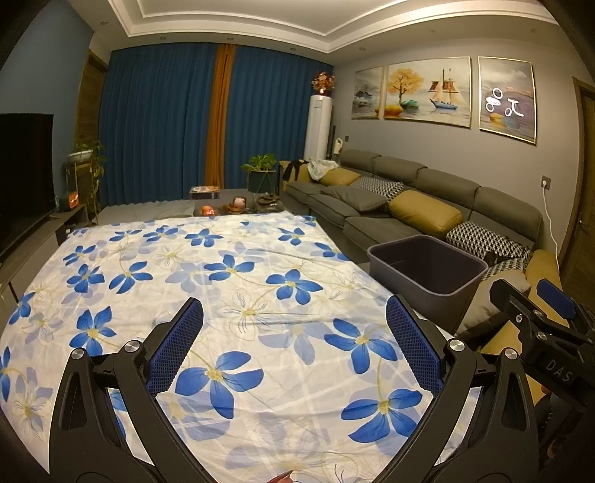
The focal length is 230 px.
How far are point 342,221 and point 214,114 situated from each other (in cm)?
245.5

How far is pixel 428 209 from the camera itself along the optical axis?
1.59 m

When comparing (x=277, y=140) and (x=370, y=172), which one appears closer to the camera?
(x=370, y=172)

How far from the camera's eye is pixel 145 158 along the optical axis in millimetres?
2585

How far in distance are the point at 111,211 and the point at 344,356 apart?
3.40 m

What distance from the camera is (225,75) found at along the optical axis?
8.477 feet

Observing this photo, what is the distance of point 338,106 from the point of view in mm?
3208

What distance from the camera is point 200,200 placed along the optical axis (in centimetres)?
172.9

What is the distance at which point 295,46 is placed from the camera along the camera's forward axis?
8.164 feet

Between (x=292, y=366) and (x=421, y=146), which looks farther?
(x=421, y=146)

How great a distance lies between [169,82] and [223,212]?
101.86 inches

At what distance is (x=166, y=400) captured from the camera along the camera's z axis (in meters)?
0.17

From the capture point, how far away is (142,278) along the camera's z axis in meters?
0.36

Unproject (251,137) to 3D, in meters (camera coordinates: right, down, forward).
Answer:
(-0.658, -1.497, 3.152)

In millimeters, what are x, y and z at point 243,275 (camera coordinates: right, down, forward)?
(-98, 75, 425)

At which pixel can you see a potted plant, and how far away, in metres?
(260, 171), 1.435 metres

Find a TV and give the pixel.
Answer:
(22,178)

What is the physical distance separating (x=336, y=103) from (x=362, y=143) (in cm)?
101.4

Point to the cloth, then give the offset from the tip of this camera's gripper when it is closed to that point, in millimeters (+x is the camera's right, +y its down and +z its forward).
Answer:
(208, 282), offset (-156, 50, 255)
